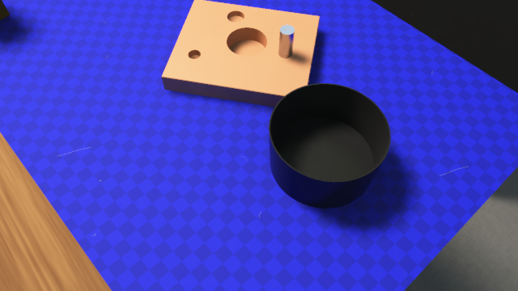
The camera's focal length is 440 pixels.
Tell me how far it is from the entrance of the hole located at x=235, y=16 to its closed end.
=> About 0.7 cm.
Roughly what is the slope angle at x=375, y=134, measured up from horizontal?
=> About 87°.
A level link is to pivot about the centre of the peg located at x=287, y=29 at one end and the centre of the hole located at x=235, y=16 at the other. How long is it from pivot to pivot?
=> About 7.2 cm.
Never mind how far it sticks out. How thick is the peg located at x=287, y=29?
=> About 1.3 cm.
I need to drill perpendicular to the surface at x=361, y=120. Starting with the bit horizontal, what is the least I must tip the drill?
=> About 3°.
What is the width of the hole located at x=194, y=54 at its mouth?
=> About 1.2 cm.
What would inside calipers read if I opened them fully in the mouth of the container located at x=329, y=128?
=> About 9.1 cm.
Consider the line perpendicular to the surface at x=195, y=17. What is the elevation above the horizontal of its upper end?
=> About 90°.
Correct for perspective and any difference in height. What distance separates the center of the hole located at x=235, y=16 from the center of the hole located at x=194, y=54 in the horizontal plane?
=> About 6.7 cm.
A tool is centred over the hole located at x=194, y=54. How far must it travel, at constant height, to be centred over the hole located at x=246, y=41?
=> About 5.3 cm.
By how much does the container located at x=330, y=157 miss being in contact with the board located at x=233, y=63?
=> About 1.0 cm.
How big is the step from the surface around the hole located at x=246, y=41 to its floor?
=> About 1.6 cm.
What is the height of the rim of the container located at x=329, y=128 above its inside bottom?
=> About 4.3 cm.
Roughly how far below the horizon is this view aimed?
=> About 56°.
